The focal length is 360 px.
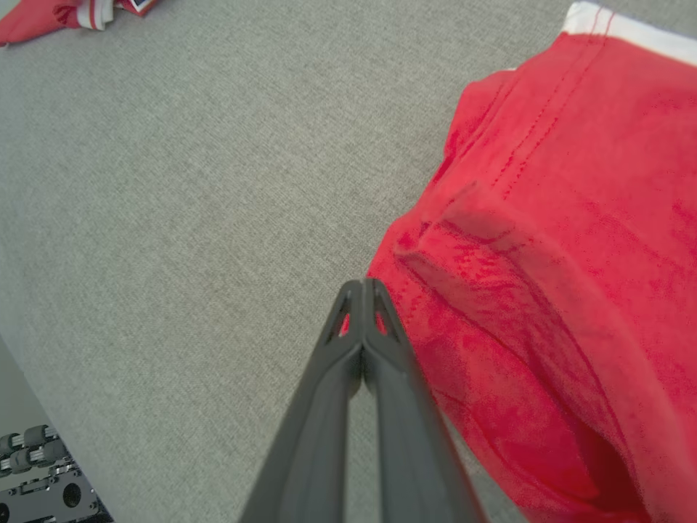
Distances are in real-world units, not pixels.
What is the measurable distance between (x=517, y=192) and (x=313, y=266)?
0.09 m

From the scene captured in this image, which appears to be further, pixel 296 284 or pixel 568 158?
pixel 296 284

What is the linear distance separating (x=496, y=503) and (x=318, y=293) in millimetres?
106

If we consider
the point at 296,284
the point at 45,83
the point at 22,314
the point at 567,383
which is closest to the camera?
the point at 567,383

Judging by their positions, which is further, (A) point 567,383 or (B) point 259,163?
(B) point 259,163

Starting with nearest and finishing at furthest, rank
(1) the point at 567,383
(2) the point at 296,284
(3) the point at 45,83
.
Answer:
(1) the point at 567,383 < (2) the point at 296,284 < (3) the point at 45,83

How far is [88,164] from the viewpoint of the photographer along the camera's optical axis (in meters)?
0.22

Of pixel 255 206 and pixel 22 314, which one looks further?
pixel 22 314

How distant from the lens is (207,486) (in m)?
0.16

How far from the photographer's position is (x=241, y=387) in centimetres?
16.5

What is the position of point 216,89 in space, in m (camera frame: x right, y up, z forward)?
(-0.076, 0.100, 0.207)

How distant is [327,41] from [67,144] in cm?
17.9

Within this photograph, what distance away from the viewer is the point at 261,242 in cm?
17.6

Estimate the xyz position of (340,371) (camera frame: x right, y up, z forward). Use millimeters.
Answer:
(-2, -22, 73)

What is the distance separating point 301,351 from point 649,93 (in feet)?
0.52

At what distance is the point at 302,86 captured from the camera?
0.19m

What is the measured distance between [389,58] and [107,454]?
25.5 centimetres

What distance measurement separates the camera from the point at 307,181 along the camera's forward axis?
17.8 centimetres

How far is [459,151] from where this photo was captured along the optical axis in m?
0.12

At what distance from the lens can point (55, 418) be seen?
0.662 ft

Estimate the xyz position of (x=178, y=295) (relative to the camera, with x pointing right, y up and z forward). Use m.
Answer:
(-0.087, -0.017, 0.183)

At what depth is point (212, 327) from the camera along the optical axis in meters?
0.17

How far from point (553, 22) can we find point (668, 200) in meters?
0.13
